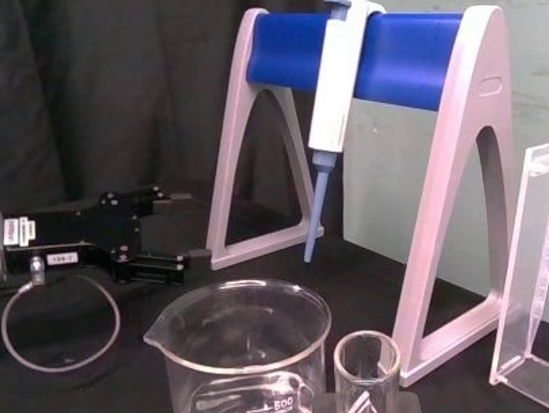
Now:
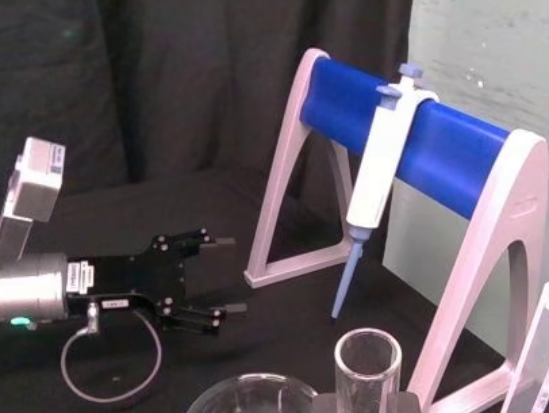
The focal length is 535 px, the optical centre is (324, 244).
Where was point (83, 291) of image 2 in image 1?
[24, 244]
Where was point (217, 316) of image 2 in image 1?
[180, 261]
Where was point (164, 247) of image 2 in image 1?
[114, 202]
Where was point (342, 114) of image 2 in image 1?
[290, 59]
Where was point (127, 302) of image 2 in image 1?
[76, 256]
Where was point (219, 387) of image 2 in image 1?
[195, 297]
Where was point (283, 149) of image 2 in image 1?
[231, 115]
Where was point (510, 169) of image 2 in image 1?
[472, 39]
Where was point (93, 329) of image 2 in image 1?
[39, 282]
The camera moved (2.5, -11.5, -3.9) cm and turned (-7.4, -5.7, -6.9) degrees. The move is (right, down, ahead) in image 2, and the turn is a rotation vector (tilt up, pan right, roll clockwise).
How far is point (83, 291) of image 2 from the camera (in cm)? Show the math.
Same point in image 1: (24, 244)
Lens distortion: small
Without the rotation = (24, 244) rotated by (7.4, 5.7, 6.9) degrees = (93, 145)
Parallax in y = 145 - 291 = -146 px
Pixels from centre = 145 - 244 = -99 px
Depth = (focal length × move down - pixels from centre × move ahead) / parallax = (535 × (-11.5) - (-99) × (-3.9)) / (-146) = (-6152.5 - 386.1) / (-146) = -6538.6 / (-146) = 44.8 cm
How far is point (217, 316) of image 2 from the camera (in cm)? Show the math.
Same point in image 1: (180, 261)
Lens distortion: small
Without the rotation = (180, 261) rotated by (7.4, 5.7, 6.9) degrees = (238, 178)
Parallax in y = 178 - 316 = -138 px
Pixels from centre = 178 - 244 = -66 px
Depth = (focal length × move down - pixels from centre × move ahead) / parallax = (535 × (-11.5) - (-66) × (-3.9)) / (-138) = (-6152.5 - 257.4) / (-138) = -6409.9 / (-138) = 46.4 cm
